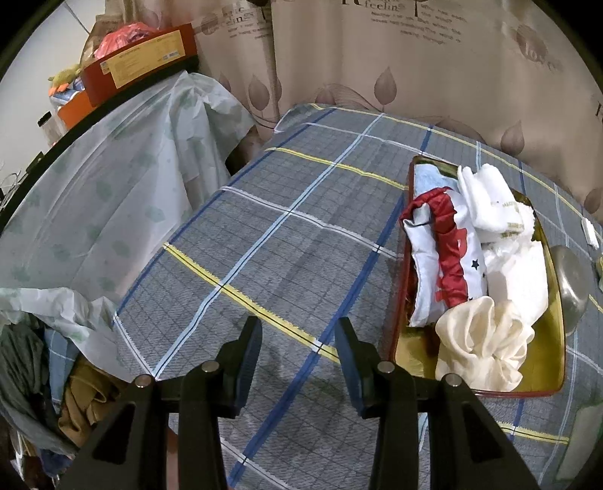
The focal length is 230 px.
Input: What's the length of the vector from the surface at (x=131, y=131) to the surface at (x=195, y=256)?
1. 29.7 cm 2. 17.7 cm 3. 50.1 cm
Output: 3
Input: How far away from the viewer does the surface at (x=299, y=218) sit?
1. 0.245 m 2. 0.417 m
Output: 1
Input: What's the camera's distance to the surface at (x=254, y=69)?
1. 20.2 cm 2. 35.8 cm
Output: 2
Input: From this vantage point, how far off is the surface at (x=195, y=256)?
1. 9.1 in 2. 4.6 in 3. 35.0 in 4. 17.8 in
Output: 1
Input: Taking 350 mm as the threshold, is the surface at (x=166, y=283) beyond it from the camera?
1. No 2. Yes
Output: 1
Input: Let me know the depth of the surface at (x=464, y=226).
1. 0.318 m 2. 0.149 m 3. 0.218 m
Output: 2
